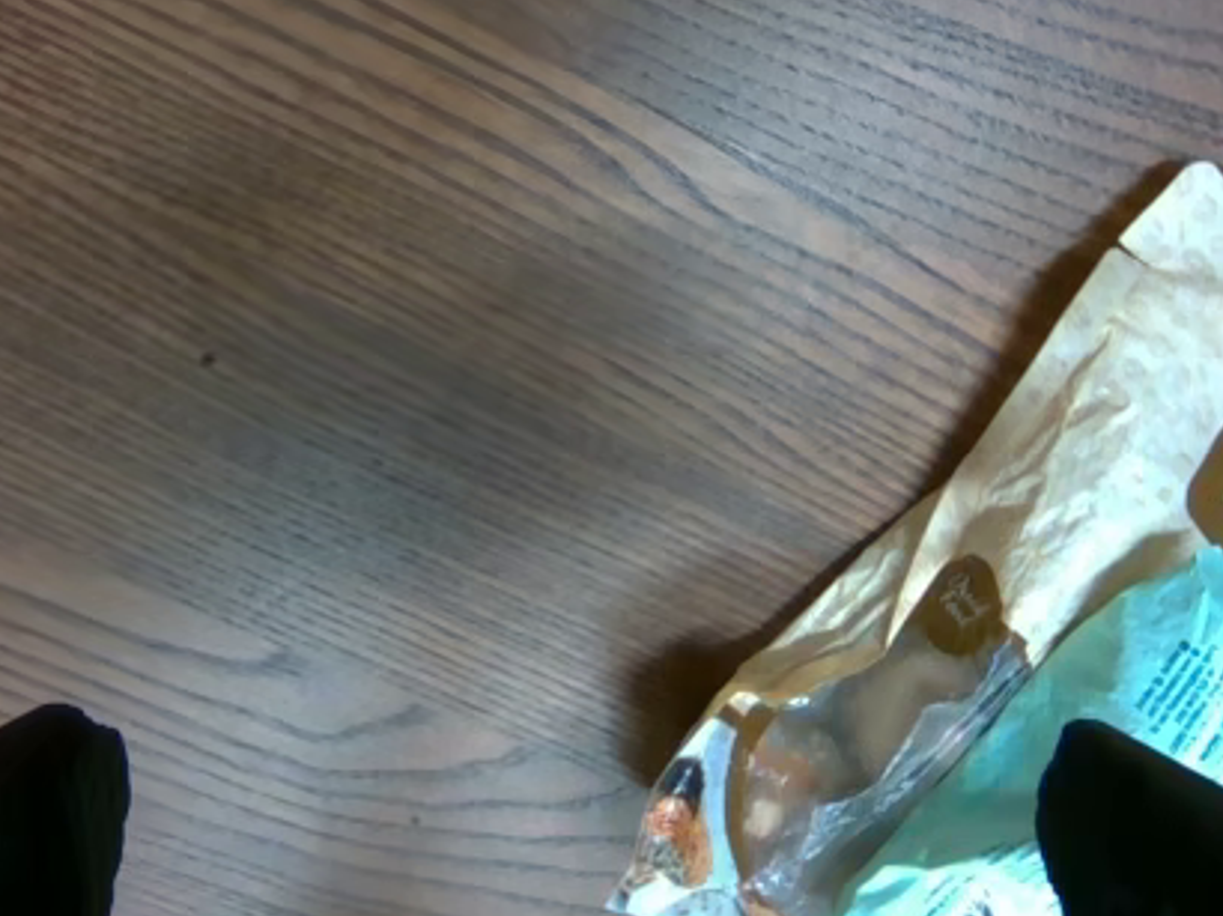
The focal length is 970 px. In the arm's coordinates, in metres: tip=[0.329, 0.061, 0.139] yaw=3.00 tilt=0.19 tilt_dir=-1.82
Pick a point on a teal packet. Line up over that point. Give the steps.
Teal packet: at (1176, 669)
Where the gripper would land: (556, 402)
Gap right in the image ~ 0.128 m
Gap up in the image ~ -0.043 m
Image right, in the arm's axes = (cos(yaw), sin(yaw)) = (cos(3.00), sin(3.00)) = (-0.990, 0.141)
Image up, in the arm's axes = (-sin(yaw), cos(yaw)) = (-0.141, -0.990)
Move = gap right * image right + gap up * image up = 0.128 * (-0.990, 0.141) + (-0.043) * (-0.141, -0.990) = (-0.121, 0.061) m
Target = tip + move = (0.329, 0.061) + (-0.121, 0.061) = (0.208, 0.122) m
Distance to move = sqrt((-0.121)**2 + 0.061**2) = 0.136 m
Lined up before the move (within 0.02 m)? 0.136 >= 0.02, so no
